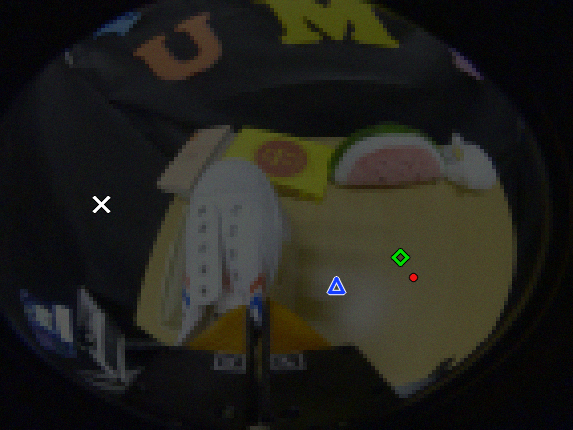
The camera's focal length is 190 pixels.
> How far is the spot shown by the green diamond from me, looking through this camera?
Around 25.0 cm
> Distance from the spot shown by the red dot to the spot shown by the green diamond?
Around 4.3 cm
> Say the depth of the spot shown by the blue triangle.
Around 25.4 cm
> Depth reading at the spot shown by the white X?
Around 49.2 cm
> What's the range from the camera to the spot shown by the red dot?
Around 22.7 cm
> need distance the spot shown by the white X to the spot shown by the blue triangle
Around 85.0 cm
